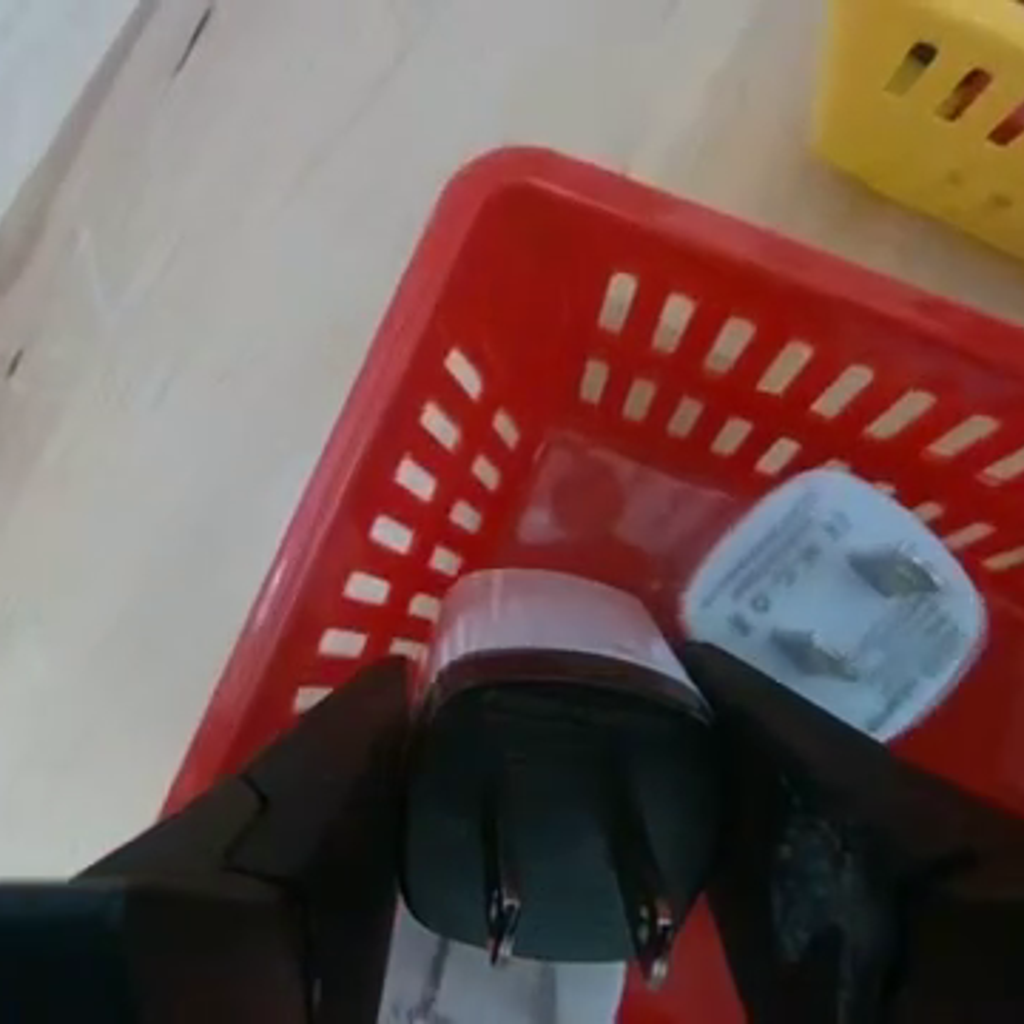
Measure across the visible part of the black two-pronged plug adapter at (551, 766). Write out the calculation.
Physical size ~ 2.9 cm
Edges: (407, 758), (714, 777)
Apparent size = sqrt((714 - 407)**2 + (777 - 758)**2) = 308 px
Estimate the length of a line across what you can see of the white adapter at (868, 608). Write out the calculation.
Physical size ~ 3.1 cm
Edges: (730, 533), (972, 664)
Apparent size = sqrt((972 - 730)**2 + (664 - 533)**2) = 275 px
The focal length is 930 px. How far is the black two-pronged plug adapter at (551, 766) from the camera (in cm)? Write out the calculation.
Depth = focal length * physical size / apparent size = 930 * 2.9 / 308 = 8.8 cm
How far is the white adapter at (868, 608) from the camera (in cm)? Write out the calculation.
Depth = focal length * physical size / apparent size = 930 * 3.1 / 275 = 10.5 cm
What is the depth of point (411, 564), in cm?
11.8
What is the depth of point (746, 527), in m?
0.108
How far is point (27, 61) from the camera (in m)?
0.164
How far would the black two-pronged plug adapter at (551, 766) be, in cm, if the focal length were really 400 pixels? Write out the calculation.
Depth = focal length * physical size / apparent size = 400 * 2.9 / 308 = 3.8 cm
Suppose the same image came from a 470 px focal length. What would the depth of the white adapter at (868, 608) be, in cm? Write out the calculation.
Depth = focal length * physical size / apparent size = 470 * 3.1 / 275 = 5.3 cm
